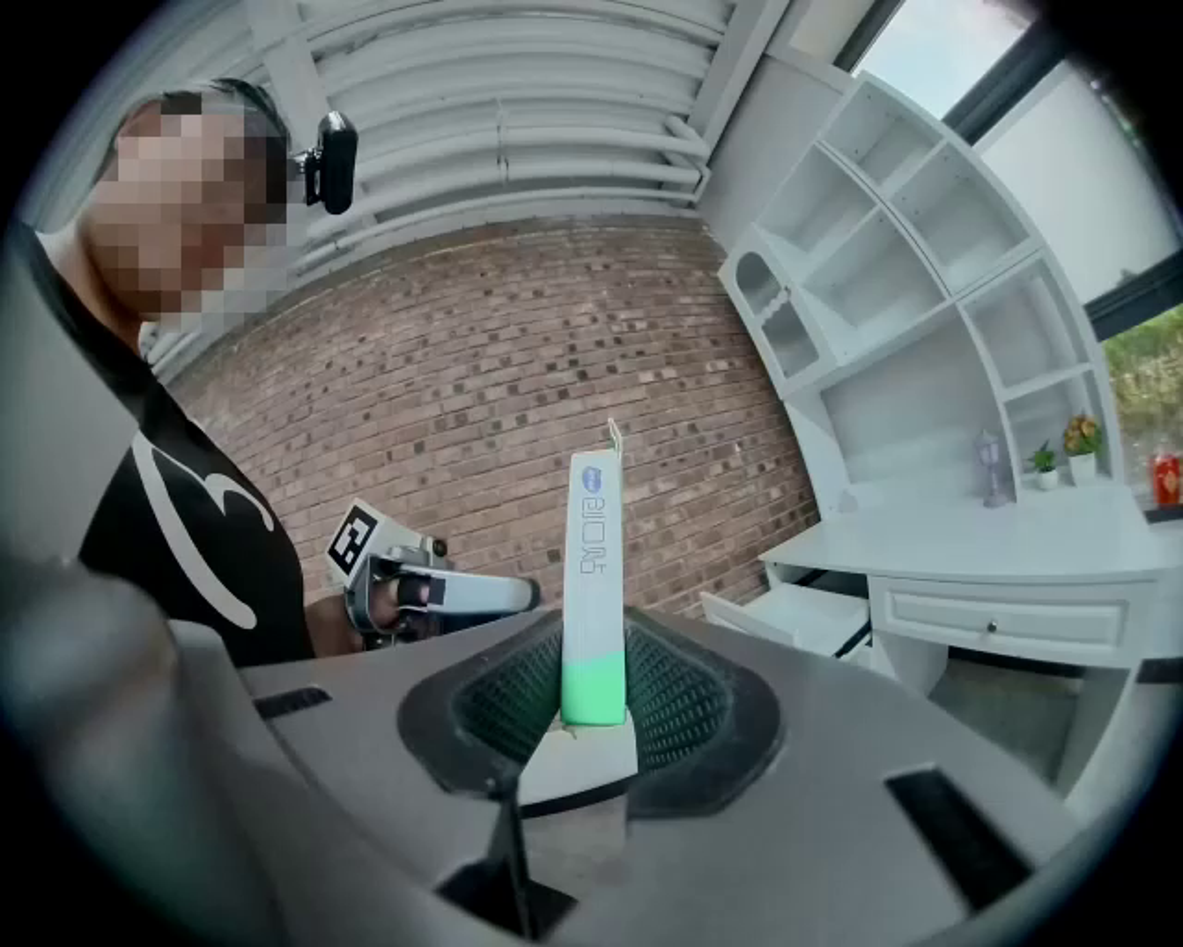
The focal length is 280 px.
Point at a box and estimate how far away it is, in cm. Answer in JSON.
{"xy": [594, 566], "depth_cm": 10.7}
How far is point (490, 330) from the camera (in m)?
0.97
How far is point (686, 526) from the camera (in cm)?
95.8
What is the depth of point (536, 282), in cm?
104.1
